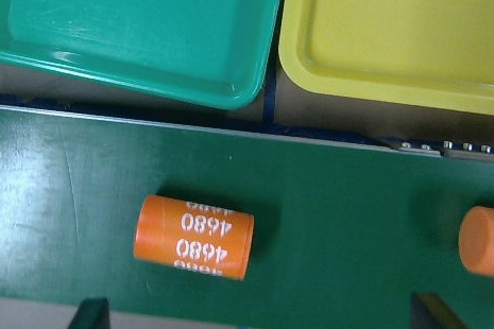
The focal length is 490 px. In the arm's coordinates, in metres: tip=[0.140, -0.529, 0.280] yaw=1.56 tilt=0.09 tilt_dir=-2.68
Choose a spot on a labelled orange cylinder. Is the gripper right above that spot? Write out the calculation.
Labelled orange cylinder: pixel (186, 235)
Spot straight below the gripper: (248, 195)
Error right in the image ~ -0.044 m
Error up in the image ~ -0.023 m
Image right, in the arm's axes = (cos(yaw), sin(yaw)) = (cos(1.56), sin(1.56)) = (0.011, 1.000)
Image up, in the arm's axes = (-sin(yaw), cos(yaw)) = (-1.000, 0.011)
Move = error right * image right + error up * image up = -0.044 * (0.011, 1.000) + (-0.023) * (-1.000, 0.011) = (0.023, -0.044) m
Target = tip + move = (0.140, -0.529) + (0.023, -0.044) = (0.163, -0.573) m
Distance to move = sqrt(0.023**2 + (-0.044)**2) = 0.050 m
Lined up (within 0.02 m)? 0.050 >= 0.02, so no
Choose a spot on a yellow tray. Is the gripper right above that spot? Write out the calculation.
Yellow tray: pixel (420, 3)
Spot straight below the gripper: (248, 195)
Error right in the image ~ 0.148 m
Error up in the image ~ 0.153 m
Image right, in the arm's axes = (cos(yaw), sin(yaw)) = (cos(1.56), sin(1.56)) = (0.011, 1.000)
Image up, in the arm's axes = (-sin(yaw), cos(yaw)) = (-1.000, 0.011)
Move = error right * image right + error up * image up = 0.148 * (0.011, 1.000) + 0.153 * (-1.000, 0.011) = (-0.151, 0.150) m
Target = tip + move = (0.140, -0.529) + (-0.151, 0.150) = (-0.011, -0.379) m
Distance to move = sqrt((-0.151)**2 + 0.150**2) = 0.213 m
Lined up (within 0.02 m)? 0.213 >= 0.02, so no
